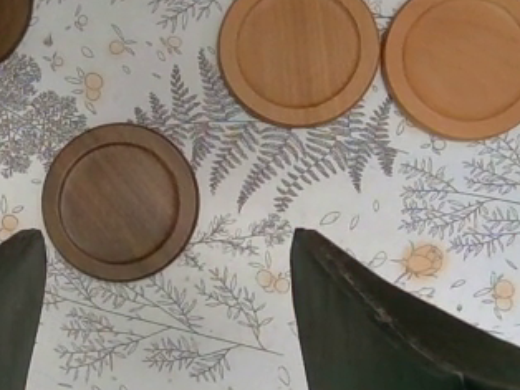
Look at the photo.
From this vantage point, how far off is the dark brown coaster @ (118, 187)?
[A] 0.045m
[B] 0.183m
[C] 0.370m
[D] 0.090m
[C] 0.370m
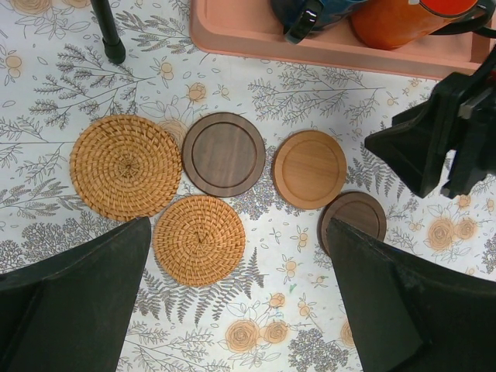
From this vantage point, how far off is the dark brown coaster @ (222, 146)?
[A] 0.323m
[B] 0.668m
[A] 0.323m
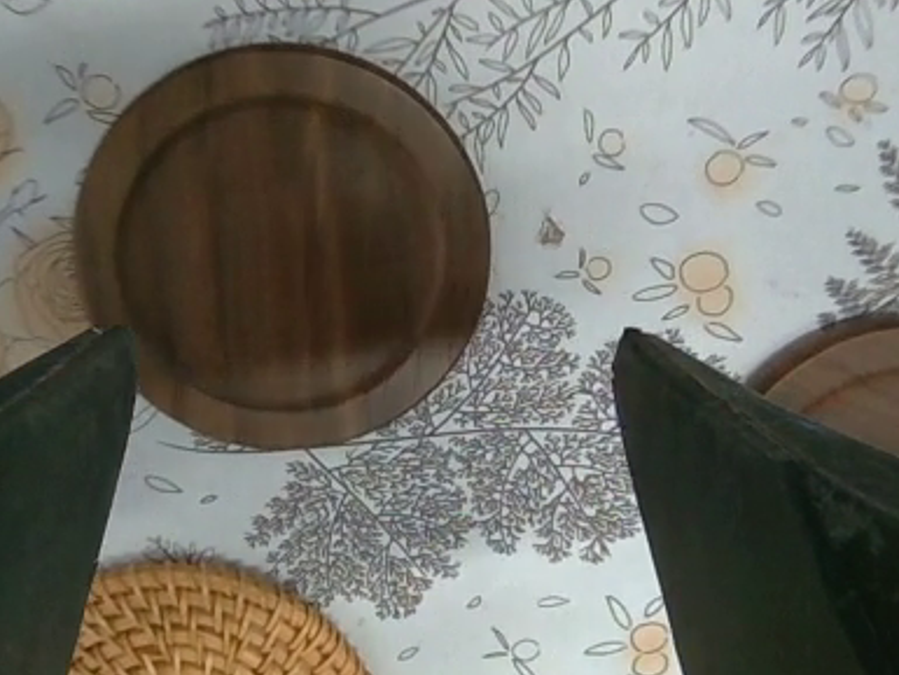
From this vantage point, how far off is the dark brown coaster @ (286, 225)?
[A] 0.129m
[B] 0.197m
[B] 0.197m
